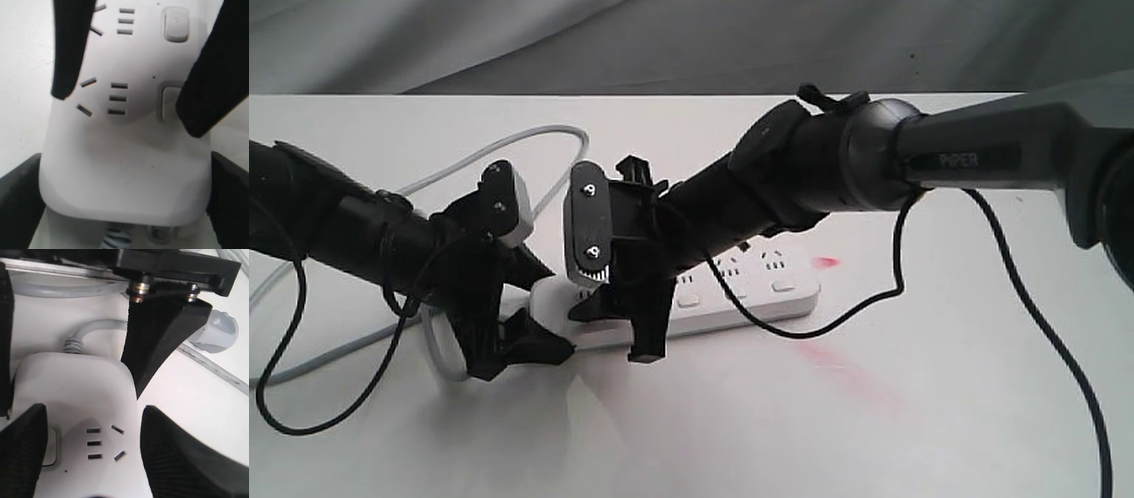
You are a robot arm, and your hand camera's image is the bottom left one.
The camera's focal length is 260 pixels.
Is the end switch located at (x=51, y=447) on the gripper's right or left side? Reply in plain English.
To line up with the end switch located at (x=51, y=447), the gripper must shift left.
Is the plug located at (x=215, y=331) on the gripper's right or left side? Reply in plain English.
To line up with the plug located at (x=215, y=331), the gripper must shift right.
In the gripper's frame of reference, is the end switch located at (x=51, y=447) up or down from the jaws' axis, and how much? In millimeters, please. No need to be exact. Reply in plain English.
In the wrist camera image, the vertical offset of the end switch located at (x=51, y=447) from the gripper's pointing line is 9 mm down.
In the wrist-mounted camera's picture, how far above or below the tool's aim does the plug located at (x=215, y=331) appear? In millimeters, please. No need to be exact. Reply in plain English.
From the hand camera's perspective, the plug located at (x=215, y=331) is offset from the gripper centerline by 28 mm up.
